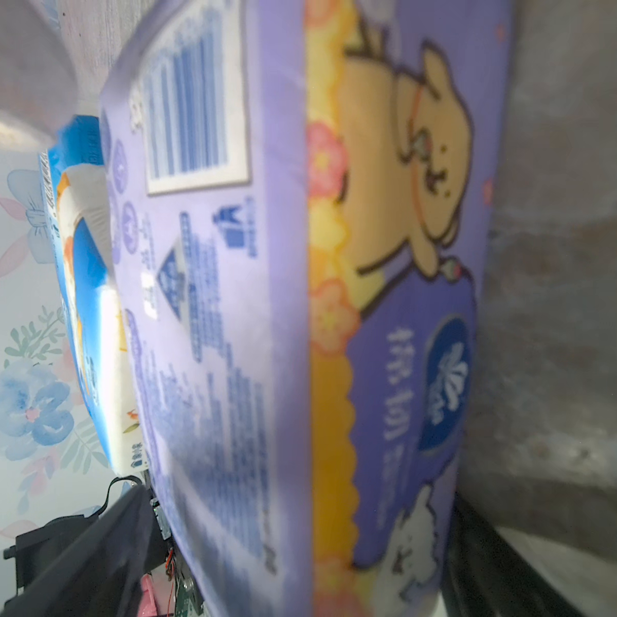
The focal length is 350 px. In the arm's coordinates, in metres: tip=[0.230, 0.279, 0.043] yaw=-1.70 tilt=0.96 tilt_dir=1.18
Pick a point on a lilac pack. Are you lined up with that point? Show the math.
Lilac pack: pixel (300, 127)
Where the gripper would land if lowered vertically: (300, 506)
Gap right in the picture: about 0.025 m
Gap up in the picture: about 0.083 m
Picture right, in the arm's axes = (cos(yaw), sin(yaw)) = (cos(-1.70), sin(-1.70)) = (-0.129, -0.992)
Picture up, in the arm's axes = (-sin(yaw), cos(yaw)) = (0.992, -0.129)
Move = gap right * picture right + gap up * picture up = 0.025 * (-0.129, -0.992) + 0.083 * (0.992, -0.129) = (0.079, -0.036) m
Goal = tip + move = (0.230, 0.279) + (0.079, -0.036) = (0.309, 0.243) m
Distance to move = sqrt(0.079^2 + (-0.036)^2) = 0.087 m
Lined up (within 0.02 m)? 0.087 >= 0.02, so no
